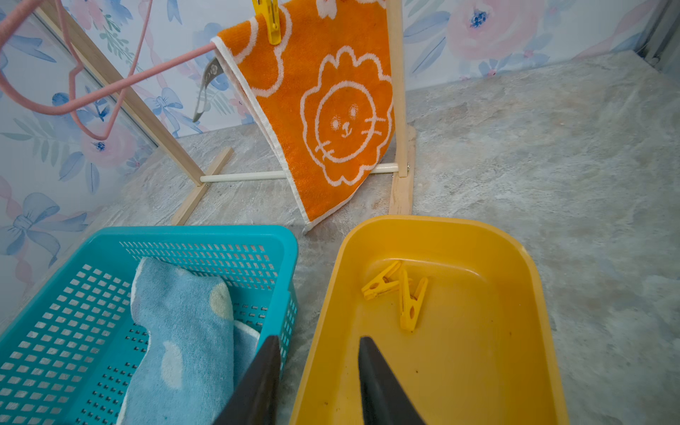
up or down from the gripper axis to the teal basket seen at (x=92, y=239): down
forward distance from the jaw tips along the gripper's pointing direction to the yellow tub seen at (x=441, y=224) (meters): 0.147
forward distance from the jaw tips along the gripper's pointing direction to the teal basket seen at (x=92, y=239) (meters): 0.230
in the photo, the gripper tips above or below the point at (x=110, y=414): above
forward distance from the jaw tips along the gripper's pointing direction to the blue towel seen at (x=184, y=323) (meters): 0.118
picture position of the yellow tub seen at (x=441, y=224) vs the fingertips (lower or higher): higher
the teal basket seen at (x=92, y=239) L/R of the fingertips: left
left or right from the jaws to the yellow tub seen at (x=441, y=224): right
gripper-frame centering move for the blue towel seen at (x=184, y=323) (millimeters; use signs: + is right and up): [-154, -129]
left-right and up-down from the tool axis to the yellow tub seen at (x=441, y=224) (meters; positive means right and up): [0.115, -0.029]
